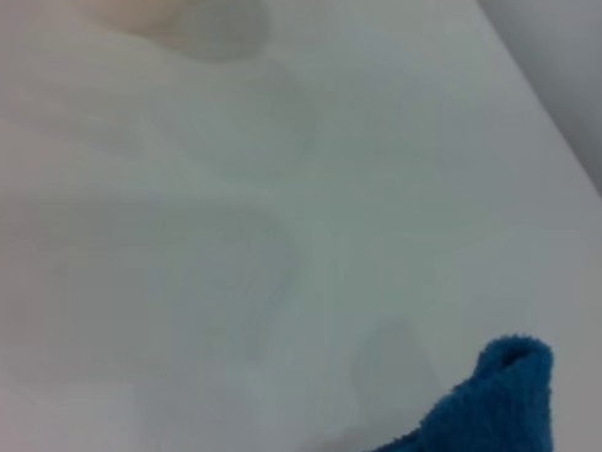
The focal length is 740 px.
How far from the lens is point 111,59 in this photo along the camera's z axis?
0.851ft

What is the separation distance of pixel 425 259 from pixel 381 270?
0.021 metres

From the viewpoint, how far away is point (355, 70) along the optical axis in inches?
12.35

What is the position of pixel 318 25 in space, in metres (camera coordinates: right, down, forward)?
(0.008, -0.085, 0.319)

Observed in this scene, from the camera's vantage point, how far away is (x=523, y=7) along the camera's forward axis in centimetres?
36.6

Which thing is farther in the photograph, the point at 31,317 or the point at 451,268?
the point at 451,268

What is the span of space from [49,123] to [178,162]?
0.041 m

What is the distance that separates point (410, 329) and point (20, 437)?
0.125m

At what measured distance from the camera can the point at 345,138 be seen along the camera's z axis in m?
0.288

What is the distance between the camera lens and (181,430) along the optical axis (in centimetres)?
19.7

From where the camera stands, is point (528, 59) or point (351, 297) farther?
point (528, 59)

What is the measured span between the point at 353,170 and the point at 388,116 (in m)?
0.039

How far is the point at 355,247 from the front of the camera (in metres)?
0.257

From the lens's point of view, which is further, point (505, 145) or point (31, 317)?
point (505, 145)

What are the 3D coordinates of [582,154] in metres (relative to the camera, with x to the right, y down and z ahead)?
(0.133, -0.034, 0.352)

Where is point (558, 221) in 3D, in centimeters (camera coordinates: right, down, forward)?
(11.0, -0.2, 31.7)

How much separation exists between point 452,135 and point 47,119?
0.539 feet

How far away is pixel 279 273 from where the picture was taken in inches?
9.37

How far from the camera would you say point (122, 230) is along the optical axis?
22.4 centimetres

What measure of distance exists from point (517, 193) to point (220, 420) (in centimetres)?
17.3

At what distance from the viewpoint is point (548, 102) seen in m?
0.362
